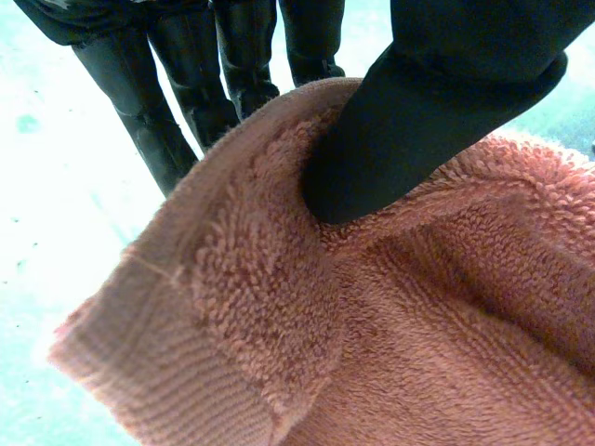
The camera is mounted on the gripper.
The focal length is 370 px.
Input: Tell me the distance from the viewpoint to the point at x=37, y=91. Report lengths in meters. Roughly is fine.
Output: It's 0.61 m away.
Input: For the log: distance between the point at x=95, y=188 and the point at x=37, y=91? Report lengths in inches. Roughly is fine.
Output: Around 7 in.
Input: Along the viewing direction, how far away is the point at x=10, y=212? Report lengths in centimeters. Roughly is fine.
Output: Looks like 58 cm.
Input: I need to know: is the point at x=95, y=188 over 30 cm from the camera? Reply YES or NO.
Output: YES
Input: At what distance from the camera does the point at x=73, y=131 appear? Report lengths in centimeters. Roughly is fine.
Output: About 62 cm from the camera.
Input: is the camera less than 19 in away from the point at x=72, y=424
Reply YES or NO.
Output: NO
